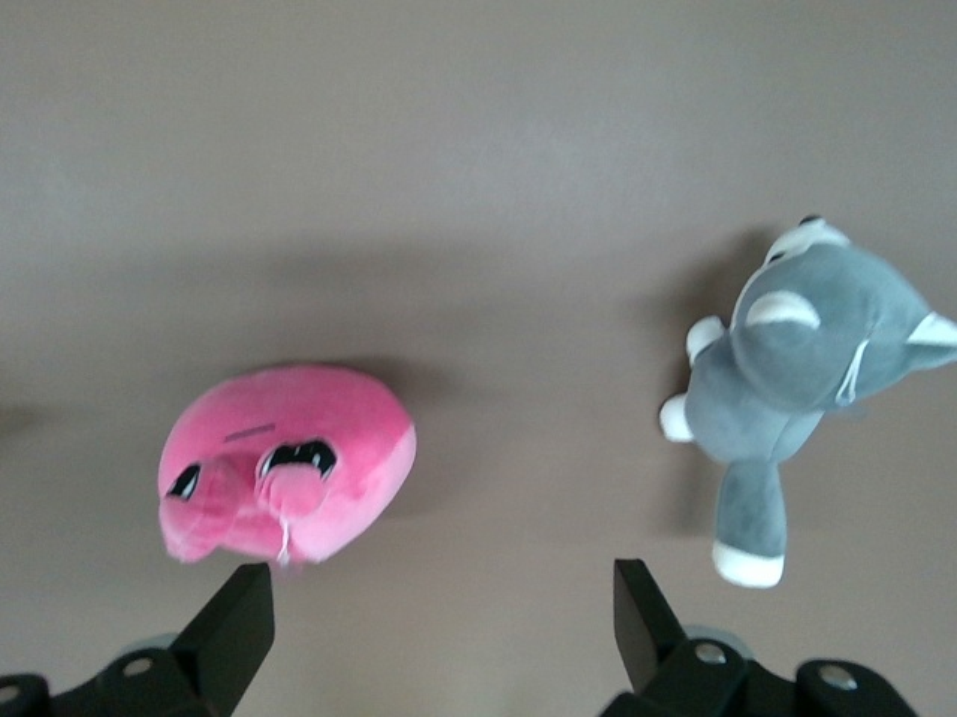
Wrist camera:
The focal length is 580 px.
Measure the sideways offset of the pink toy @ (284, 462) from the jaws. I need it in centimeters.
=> For the pink toy @ (284, 462): 10 cm to the left.
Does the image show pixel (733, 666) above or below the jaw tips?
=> In the image, pixel (733, 666) is below the jaw tips.
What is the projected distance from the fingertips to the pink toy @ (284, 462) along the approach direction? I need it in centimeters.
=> 17 cm ahead.
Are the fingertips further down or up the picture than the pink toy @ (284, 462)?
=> The fingertips are further down in the picture.
